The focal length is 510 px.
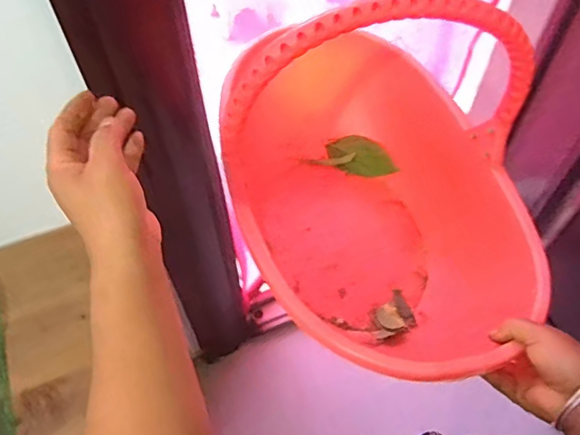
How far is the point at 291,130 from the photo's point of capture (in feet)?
2.626

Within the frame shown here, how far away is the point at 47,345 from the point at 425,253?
544mm

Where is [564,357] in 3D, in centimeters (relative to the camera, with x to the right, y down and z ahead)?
(22.7, 11.6, 42.3)

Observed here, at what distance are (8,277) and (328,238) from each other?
1.556 ft

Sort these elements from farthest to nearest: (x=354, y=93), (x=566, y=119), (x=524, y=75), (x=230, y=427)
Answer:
1. (x=230, y=427)
2. (x=566, y=119)
3. (x=354, y=93)
4. (x=524, y=75)

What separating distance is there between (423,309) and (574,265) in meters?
0.550

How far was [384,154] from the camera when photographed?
787 mm

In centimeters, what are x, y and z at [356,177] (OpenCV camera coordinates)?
(10.3, -6.3, 79.3)

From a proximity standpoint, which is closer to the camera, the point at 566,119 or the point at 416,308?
the point at 416,308

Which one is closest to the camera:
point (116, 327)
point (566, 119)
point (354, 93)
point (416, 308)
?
point (116, 327)

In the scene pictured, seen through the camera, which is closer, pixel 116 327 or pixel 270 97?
pixel 116 327

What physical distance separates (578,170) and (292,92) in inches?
23.95

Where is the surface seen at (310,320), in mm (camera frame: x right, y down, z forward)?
(19, 95, 472)

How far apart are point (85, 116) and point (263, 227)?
340 millimetres

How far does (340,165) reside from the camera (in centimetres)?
80.1

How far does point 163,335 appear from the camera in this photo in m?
0.361

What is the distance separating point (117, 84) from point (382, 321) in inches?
17.15

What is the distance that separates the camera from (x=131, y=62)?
0.612m

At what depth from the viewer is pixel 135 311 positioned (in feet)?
1.158

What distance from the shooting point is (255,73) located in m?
0.453

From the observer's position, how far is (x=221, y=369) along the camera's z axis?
4.585 ft

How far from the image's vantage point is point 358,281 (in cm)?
68.8

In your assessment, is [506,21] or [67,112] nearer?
[67,112]
